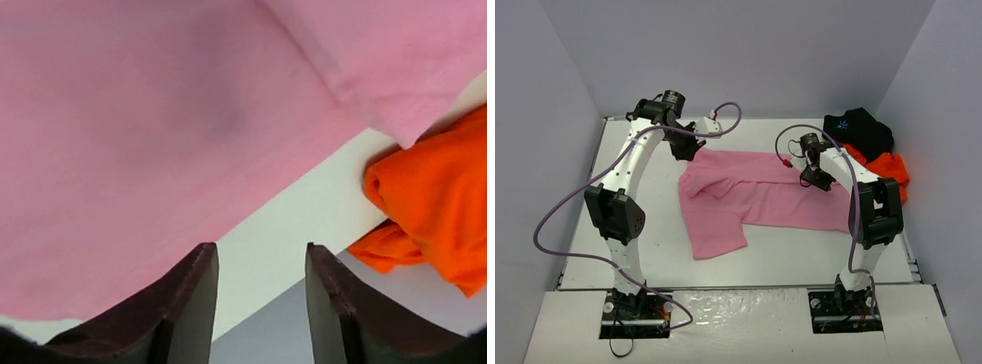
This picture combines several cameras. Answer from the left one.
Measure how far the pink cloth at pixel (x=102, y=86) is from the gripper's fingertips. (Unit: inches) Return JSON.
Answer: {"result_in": 3.1}
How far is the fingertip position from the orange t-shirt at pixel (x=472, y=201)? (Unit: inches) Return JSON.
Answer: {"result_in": 7.5}
